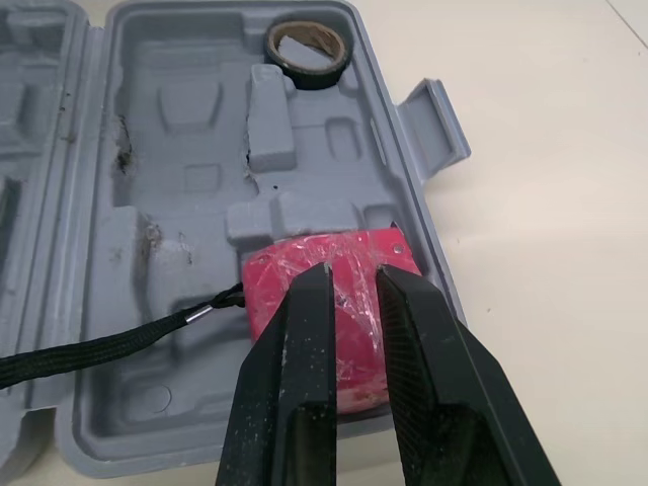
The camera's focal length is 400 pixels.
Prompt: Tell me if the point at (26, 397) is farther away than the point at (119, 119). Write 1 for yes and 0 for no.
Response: 0

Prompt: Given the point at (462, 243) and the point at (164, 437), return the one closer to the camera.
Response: The point at (164, 437) is the nearer one.

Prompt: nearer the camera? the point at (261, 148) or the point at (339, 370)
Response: The point at (339, 370) sits closer.

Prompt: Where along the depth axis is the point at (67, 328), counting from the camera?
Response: Estimated at 11.6 centimeters.

